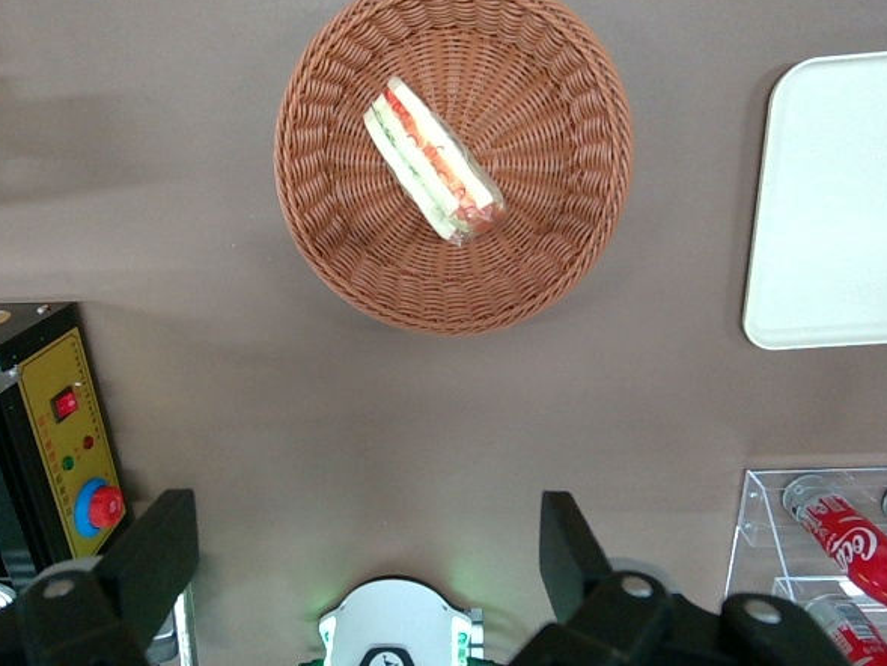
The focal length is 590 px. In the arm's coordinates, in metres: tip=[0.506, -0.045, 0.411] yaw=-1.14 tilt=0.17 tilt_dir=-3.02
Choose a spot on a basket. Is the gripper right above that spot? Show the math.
Basket: pixel (491, 51)
Where the gripper would land: (422, 230)
Gap right in the image ≈ 0.060 m
Gap up in the image ≈ 0.150 m
Image right, in the arm's axes = (cos(yaw), sin(yaw)) = (cos(-1.14), sin(-1.14)) = (0.418, -0.909)
Image up, in the arm's axes = (-sin(yaw), cos(yaw)) = (0.909, 0.418)
Move = gap right × image right + gap up × image up = 0.060 × (0.418, -0.909) + 0.150 × (0.909, 0.418) = (0.161, 0.008) m
Target = tip + move = (0.506, -0.045) + (0.161, 0.008) = (0.667, -0.037) m
Distance to move = √(0.161² + 0.008²) = 0.161 m
Lined up (within 0.02 m)? 0.161 ≥ 0.02, so no
